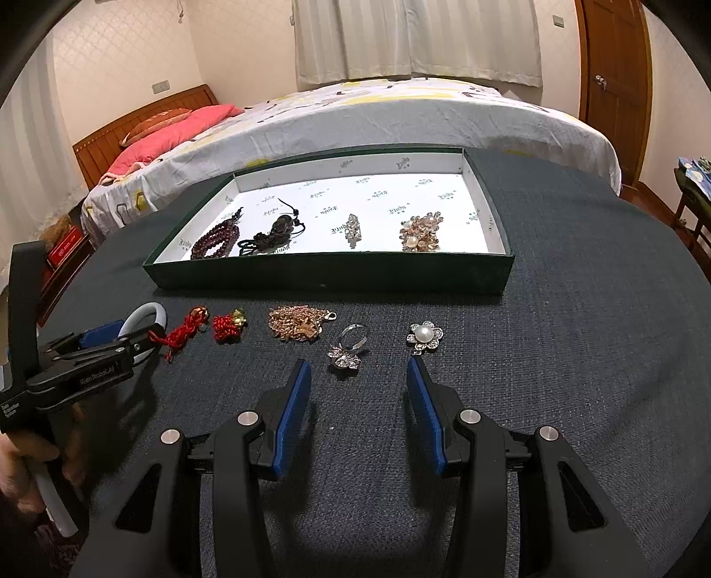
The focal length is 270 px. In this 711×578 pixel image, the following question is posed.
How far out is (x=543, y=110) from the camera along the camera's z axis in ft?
1.40

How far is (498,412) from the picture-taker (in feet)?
0.39

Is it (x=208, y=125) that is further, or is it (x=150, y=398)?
(x=208, y=125)

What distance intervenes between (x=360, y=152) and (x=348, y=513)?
0.35 m

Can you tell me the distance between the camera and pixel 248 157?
55.4 cm

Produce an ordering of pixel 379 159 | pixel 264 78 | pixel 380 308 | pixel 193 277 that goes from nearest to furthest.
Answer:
pixel 380 308 < pixel 193 277 < pixel 379 159 < pixel 264 78

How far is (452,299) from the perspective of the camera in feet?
0.57

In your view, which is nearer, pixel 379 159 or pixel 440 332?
pixel 440 332

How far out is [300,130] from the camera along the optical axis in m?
0.50

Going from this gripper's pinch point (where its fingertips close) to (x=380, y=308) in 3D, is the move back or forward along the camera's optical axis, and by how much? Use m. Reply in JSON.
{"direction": "forward", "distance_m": 0.050}

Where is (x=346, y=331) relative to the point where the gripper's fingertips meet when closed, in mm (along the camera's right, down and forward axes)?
(-9, -16, 42)

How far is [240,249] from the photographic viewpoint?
0.843ft

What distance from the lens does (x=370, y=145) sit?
478mm

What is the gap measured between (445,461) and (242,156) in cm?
70.1

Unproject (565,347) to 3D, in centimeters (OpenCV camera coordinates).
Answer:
(12.9, 3.1, 13.3)

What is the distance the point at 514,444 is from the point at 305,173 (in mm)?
369

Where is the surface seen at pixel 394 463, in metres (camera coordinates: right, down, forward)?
(0.017, 0.079, 0.113)

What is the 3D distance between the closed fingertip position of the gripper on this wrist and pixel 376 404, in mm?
21

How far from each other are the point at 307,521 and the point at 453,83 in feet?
5.20

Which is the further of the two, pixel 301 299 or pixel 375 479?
pixel 301 299

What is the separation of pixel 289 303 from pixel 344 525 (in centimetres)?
15.0

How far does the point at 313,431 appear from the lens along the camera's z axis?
0.425ft

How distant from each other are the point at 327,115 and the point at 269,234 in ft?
1.30

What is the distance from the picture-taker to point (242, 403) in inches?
5.70

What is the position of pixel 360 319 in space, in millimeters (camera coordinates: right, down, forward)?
(0, 13, 176)

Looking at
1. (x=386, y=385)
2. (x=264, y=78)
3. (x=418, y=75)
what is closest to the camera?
(x=386, y=385)

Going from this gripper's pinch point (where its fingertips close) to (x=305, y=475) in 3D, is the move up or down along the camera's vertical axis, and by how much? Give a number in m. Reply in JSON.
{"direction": "down", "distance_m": 0.052}
